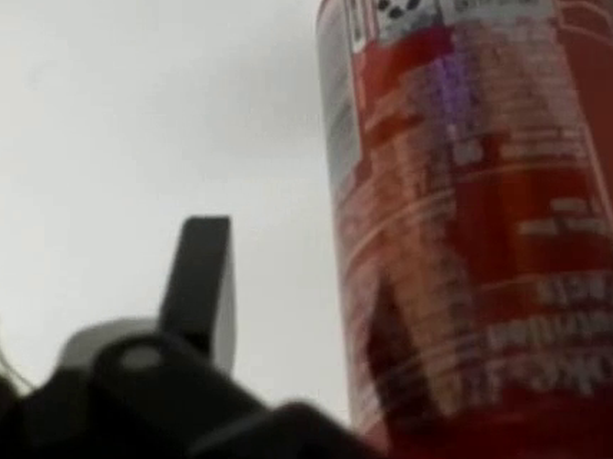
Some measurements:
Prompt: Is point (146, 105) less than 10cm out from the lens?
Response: no

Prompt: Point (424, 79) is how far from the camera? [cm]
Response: ~15.9cm

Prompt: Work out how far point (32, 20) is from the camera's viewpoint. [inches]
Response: ~7.6in

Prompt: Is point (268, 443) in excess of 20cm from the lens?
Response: no

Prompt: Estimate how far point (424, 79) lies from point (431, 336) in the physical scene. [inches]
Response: ~1.7in

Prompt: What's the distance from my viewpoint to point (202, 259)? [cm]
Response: ~14.2cm

